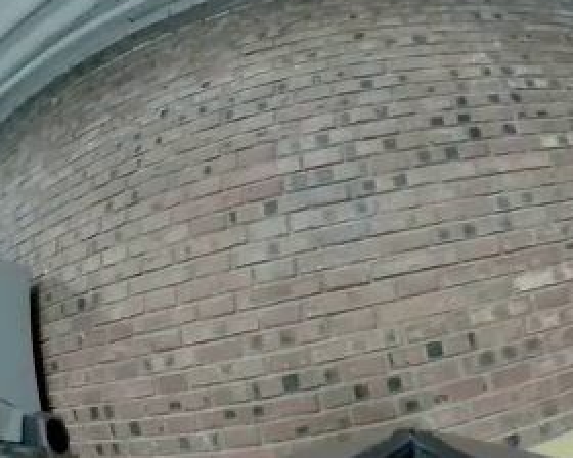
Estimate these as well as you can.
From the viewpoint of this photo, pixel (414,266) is 75.8 cm away.
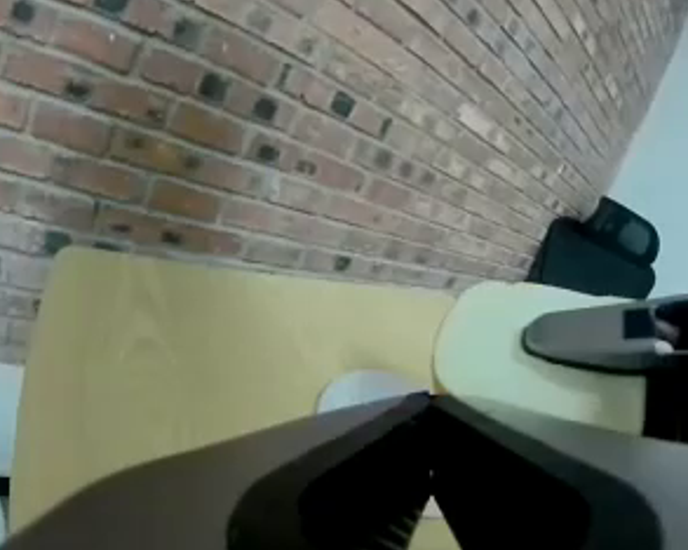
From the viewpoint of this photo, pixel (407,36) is 55.2 cm away.
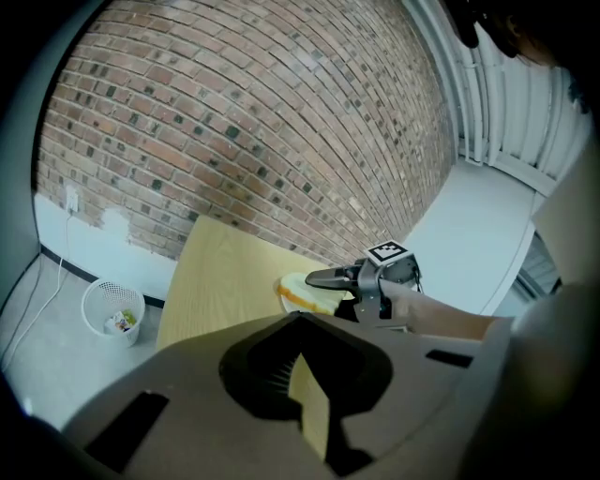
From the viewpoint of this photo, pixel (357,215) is 87.9 cm away.
